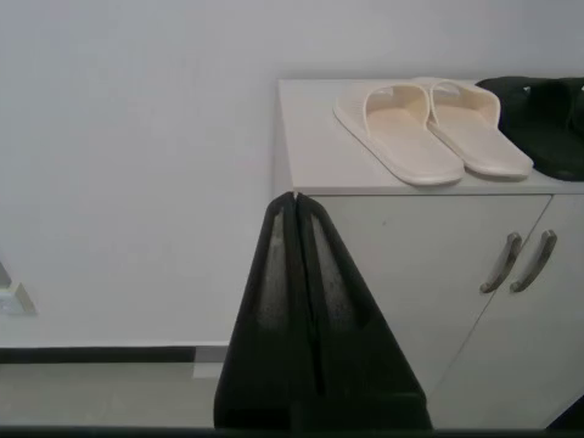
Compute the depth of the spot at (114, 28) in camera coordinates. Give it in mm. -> 496 mm.
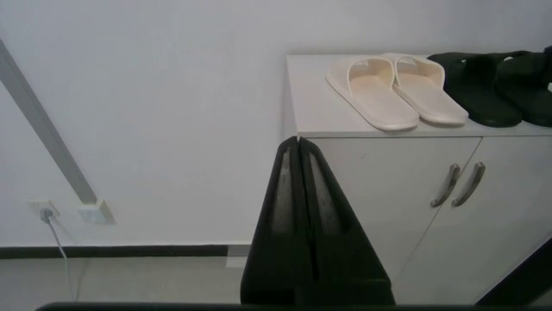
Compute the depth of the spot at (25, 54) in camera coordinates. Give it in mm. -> 531 mm.
